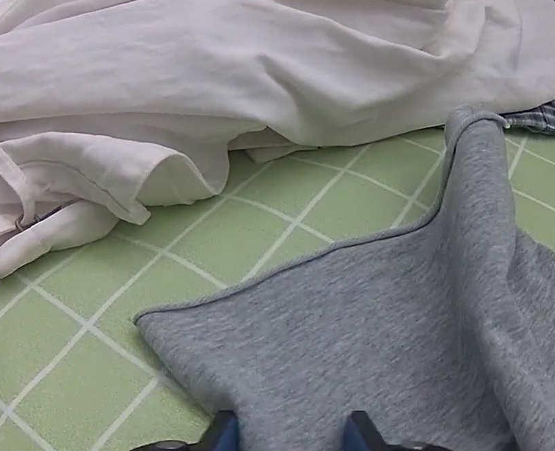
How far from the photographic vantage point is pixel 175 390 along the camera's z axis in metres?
0.172

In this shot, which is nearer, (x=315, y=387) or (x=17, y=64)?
(x=315, y=387)

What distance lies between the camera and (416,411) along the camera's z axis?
155mm

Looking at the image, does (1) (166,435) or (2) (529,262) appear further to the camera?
(2) (529,262)

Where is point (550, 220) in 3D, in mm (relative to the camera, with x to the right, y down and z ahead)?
(143, -7, 243)

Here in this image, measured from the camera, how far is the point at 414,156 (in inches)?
10.82

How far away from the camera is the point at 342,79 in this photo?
24.0 centimetres

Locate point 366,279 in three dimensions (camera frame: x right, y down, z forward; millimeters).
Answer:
(35, 21, 200)

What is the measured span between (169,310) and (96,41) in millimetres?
131

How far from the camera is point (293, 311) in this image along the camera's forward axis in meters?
0.188

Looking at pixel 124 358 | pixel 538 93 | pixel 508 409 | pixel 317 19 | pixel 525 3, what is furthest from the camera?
pixel 525 3

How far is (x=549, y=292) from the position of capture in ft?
0.606

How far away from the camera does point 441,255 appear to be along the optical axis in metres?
0.200

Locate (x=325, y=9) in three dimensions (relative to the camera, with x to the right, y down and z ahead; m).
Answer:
(0.023, -0.110, 0.242)

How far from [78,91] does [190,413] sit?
145mm

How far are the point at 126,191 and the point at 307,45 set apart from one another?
0.110 meters

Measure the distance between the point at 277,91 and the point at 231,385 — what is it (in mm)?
131

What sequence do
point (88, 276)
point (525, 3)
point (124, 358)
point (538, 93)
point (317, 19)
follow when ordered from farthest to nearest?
point (525, 3)
point (538, 93)
point (317, 19)
point (88, 276)
point (124, 358)

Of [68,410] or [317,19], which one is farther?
[317,19]

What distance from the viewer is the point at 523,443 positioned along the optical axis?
0.137 m

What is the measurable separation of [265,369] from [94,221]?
110 millimetres

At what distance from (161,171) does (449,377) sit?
139 millimetres

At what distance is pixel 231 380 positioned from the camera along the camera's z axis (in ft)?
0.529
